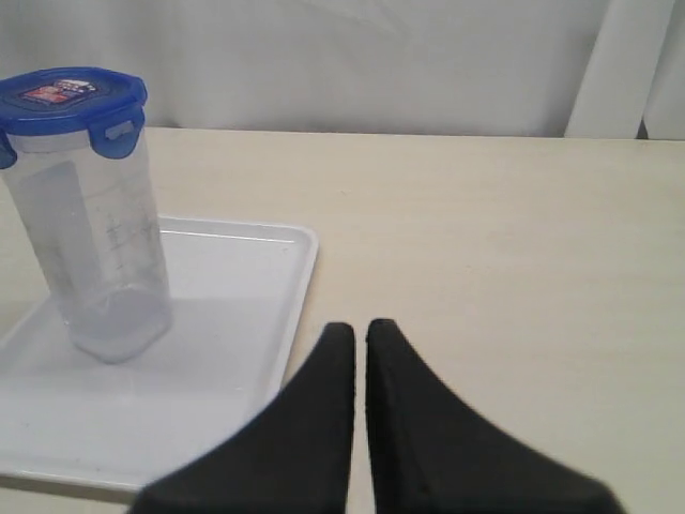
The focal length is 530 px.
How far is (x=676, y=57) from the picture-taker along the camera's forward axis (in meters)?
0.65

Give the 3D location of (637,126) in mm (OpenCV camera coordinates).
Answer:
(383, -139, 690)

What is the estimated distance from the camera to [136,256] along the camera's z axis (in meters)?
0.34

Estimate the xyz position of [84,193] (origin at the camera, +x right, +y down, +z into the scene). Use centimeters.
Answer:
(-14.6, -2.3, 30.3)

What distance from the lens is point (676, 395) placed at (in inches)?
13.90

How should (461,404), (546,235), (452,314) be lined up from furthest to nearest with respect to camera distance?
(546,235) > (452,314) > (461,404)

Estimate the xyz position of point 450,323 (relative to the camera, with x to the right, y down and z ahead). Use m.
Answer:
(0.083, 0.068, 0.402)

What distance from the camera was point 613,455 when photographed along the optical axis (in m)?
0.31

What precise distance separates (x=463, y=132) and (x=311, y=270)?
14.91 inches

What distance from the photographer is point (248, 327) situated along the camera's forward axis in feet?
1.29

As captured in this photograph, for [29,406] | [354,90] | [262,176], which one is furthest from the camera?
[354,90]

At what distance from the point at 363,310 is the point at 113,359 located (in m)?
0.18

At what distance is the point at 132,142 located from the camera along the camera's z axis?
0.31 m

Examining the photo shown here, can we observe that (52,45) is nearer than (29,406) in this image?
No

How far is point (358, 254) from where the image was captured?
0.47m

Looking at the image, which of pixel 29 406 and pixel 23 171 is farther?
pixel 29 406

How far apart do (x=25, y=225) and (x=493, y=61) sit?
1.844 feet

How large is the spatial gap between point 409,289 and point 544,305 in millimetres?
107

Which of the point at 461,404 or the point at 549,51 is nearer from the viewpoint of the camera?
the point at 461,404

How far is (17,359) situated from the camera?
0.36 m

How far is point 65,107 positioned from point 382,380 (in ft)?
0.87

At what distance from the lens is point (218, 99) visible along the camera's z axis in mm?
693

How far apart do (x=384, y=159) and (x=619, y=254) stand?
277mm
